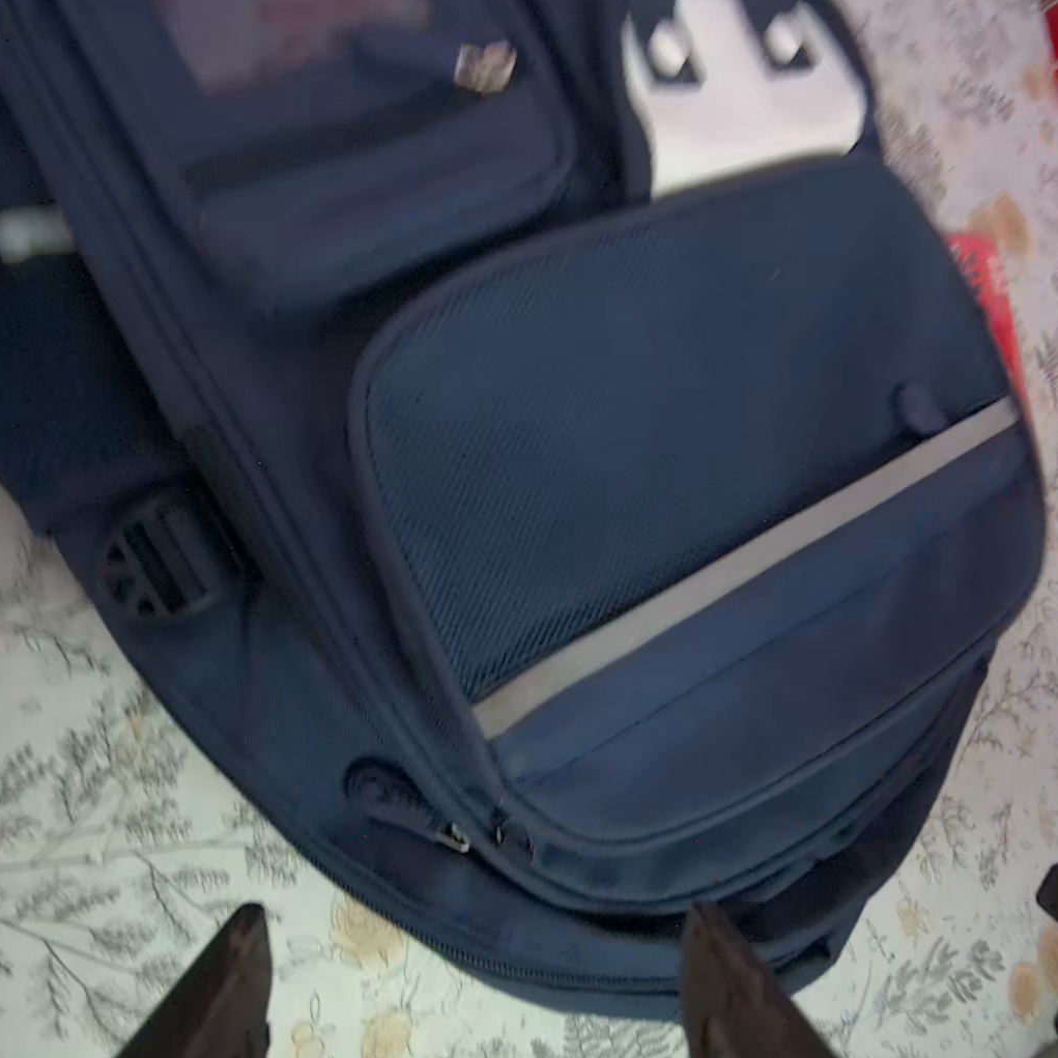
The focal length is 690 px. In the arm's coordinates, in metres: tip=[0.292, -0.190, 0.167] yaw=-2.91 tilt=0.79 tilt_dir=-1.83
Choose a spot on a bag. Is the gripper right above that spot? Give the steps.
Bag: at (436, 297)
Where the gripper would land: (300, 823)
Offset right in the picture ≈ 0.019 m
Offset up in the picture ≈ 0.127 m
Picture right, in the arm's axes = (cos(yaw), sin(yaw)) = (cos(-2.91), sin(-2.91)) = (-0.973, -0.230)
Picture up, in the arm's axes = (-sin(yaw), cos(yaw)) = (0.230, -0.973)
Move = offset right × picture right + offset up × picture up = 0.019 × (-0.973, -0.230) + 0.127 × (0.230, -0.973) = (0.011, -0.128) m
Goal = tip + move = (0.292, -0.190) + (0.011, -0.128) = (0.303, -0.318) m
Distance to move = √(0.011² + (-0.128)²) = 0.128 m
Lined up (within 0.02 m)? 0.128 ≥ 0.02, so no
